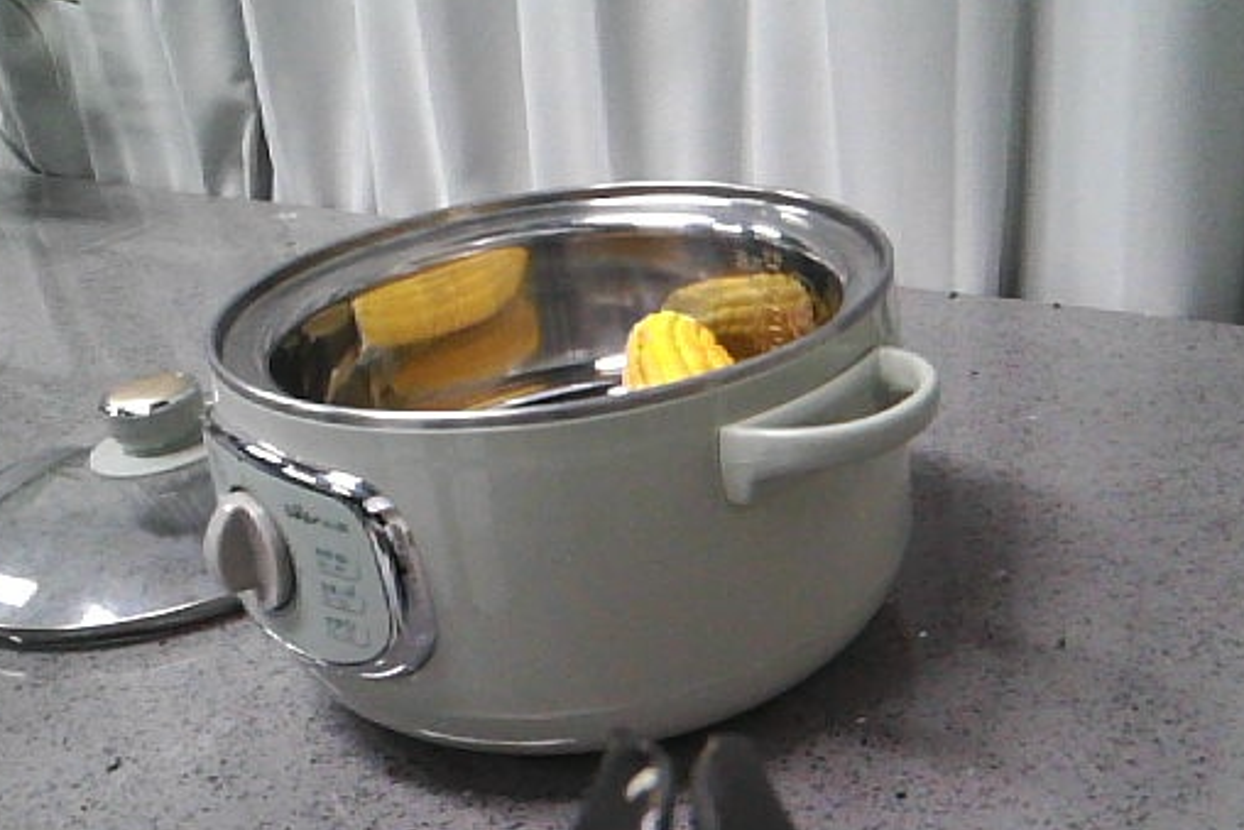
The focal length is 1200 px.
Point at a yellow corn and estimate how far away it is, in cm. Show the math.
Pixel: (454, 295)
Edges: (358, 327), (523, 272)
Size in the image = √((523 - 358)² + (327 - 272)²) = 174 px
Physical size ≈ 7.7 cm
Depth = focal length · physical size / size in the image = 1200 · 7.7 / 174 = 53.1 cm
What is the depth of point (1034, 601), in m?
0.453
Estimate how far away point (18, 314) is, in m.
0.903
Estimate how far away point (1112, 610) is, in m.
0.444
